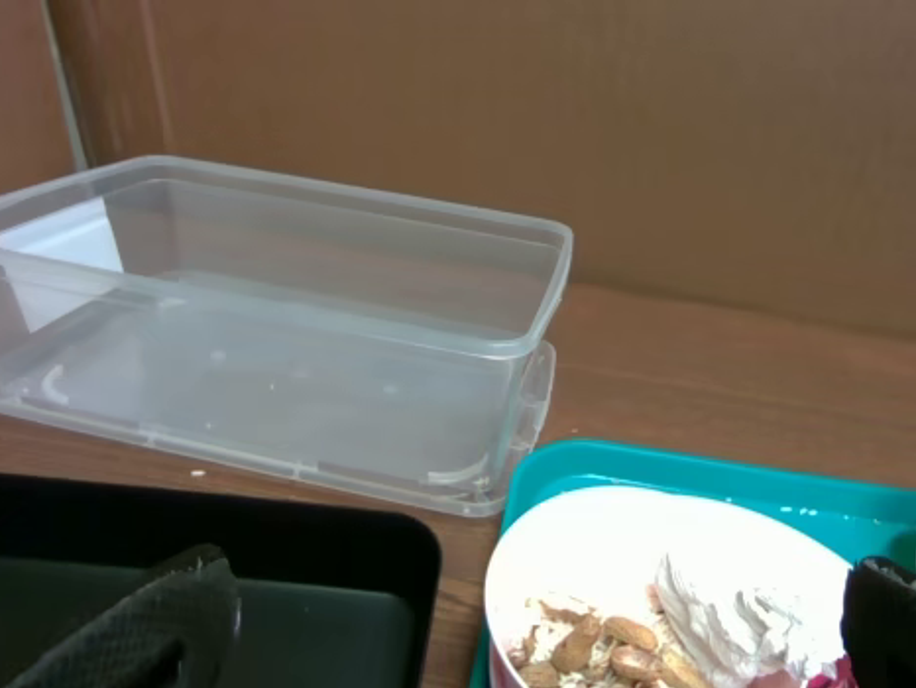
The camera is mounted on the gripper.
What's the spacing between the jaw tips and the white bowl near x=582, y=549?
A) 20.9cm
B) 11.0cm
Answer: A)
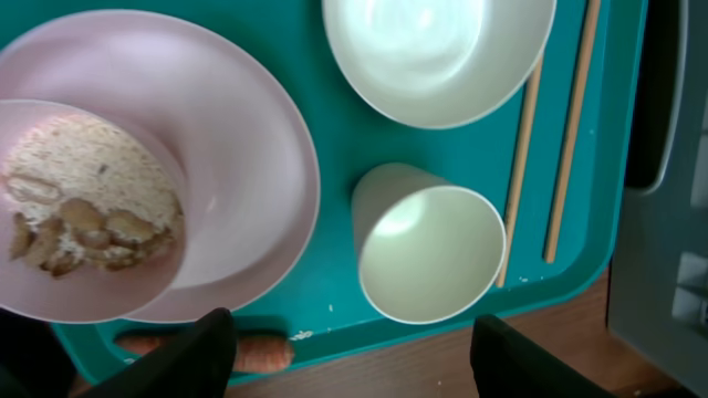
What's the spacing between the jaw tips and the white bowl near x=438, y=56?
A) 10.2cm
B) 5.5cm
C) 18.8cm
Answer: C)
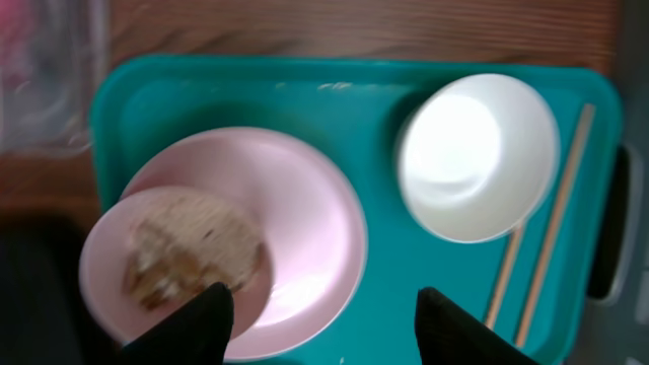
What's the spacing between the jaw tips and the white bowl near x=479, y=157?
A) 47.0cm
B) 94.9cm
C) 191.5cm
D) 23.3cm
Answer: D)
